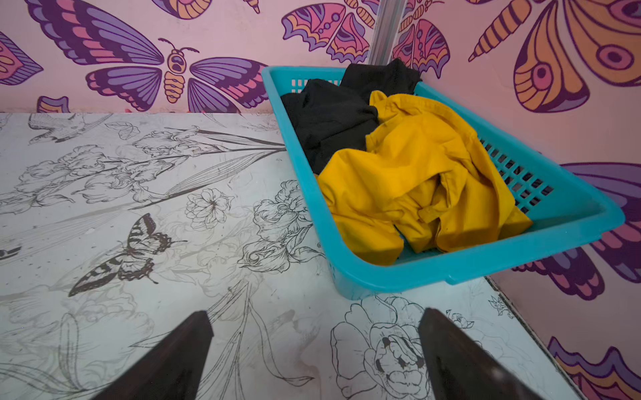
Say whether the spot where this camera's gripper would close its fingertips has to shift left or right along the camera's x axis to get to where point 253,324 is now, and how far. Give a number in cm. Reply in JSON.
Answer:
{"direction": "left", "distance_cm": 5.3}

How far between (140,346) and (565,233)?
319 millimetres

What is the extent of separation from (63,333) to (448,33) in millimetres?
532

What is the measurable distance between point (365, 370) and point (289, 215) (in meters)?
0.165

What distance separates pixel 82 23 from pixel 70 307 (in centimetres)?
40.6

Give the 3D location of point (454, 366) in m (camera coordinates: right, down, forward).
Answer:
(0.047, 0.054, 0.076)

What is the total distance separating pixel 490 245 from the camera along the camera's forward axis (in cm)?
14.0

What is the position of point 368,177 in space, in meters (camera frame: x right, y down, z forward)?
(0.046, -0.015, 0.197)

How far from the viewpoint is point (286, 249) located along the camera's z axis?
0.246 m

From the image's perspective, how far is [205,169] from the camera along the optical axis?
1.061ft

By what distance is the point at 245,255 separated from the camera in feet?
0.771

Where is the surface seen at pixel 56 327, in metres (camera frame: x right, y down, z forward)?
(-0.199, 0.095, 0.173)

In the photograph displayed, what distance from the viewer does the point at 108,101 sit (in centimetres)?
41.6

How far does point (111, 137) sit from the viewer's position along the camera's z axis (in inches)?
13.73

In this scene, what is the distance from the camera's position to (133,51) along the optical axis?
384 mm

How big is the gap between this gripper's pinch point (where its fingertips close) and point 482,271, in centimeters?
10.2

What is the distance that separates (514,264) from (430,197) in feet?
0.383

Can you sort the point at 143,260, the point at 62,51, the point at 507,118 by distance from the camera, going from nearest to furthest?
the point at 143,260 → the point at 507,118 → the point at 62,51

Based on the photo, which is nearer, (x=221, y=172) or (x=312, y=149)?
(x=312, y=149)

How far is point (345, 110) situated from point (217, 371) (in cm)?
27.1

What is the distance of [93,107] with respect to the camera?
1.358ft

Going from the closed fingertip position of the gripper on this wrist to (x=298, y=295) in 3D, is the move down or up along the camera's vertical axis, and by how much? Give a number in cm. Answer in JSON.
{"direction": "down", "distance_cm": 3.7}

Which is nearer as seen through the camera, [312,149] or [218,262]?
[218,262]

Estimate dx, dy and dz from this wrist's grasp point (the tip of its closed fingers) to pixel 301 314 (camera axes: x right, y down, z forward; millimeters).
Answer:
(-13, 48, 106)

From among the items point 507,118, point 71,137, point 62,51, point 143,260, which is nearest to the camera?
point 143,260

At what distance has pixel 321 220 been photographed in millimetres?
140

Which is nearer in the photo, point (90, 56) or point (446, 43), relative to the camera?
point (446, 43)
